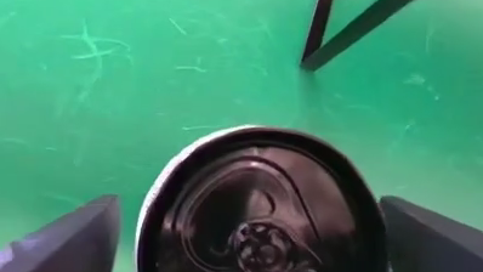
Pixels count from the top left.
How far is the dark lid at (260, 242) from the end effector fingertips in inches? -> Approximately 0.7 inches
